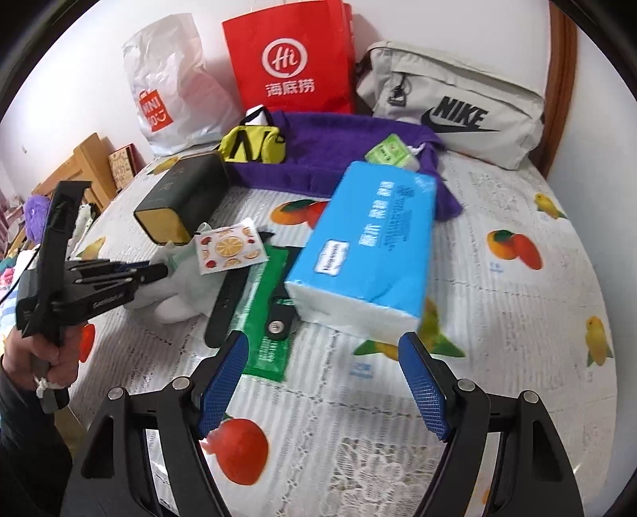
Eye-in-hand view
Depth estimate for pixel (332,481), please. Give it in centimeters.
11.8 centimeters
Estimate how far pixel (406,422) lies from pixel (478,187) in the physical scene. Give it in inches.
12.5 inches
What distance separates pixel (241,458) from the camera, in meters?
0.130 meters
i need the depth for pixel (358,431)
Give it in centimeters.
14.0 centimeters
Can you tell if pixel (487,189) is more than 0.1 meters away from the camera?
Yes
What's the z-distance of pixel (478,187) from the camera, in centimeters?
28.8 centimeters
